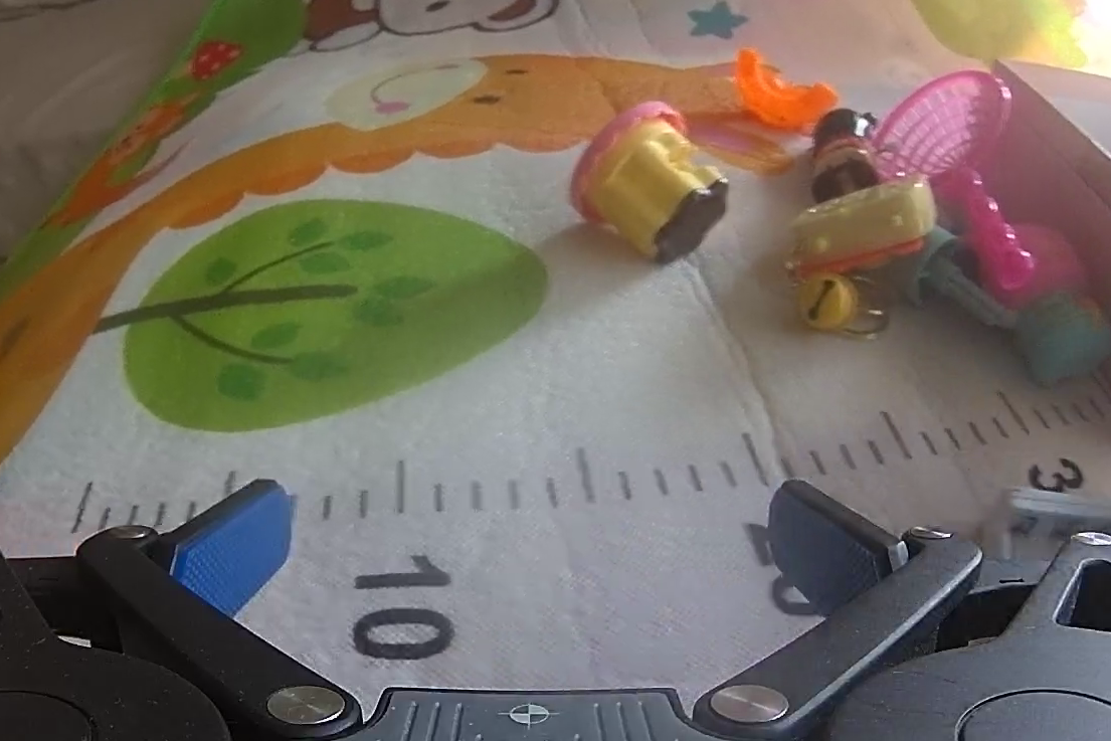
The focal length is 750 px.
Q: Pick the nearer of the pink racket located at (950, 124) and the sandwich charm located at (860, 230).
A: the sandwich charm
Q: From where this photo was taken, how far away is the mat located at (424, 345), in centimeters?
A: about 25.4 centimeters
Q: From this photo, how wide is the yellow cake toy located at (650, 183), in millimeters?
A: about 57 millimeters
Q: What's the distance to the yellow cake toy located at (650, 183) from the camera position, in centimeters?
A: about 26.9 centimeters
